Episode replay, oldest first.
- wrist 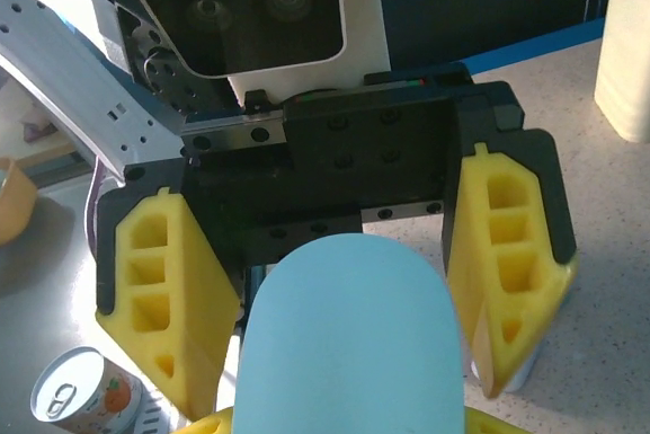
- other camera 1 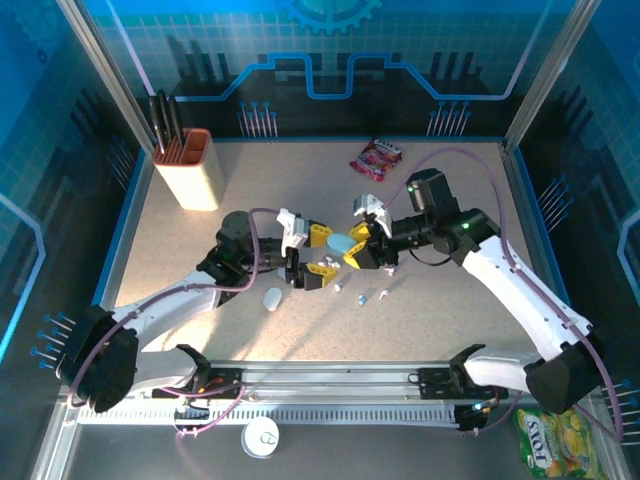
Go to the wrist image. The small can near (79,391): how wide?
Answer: around 9.6 cm
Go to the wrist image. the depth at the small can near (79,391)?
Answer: around 40.1 cm
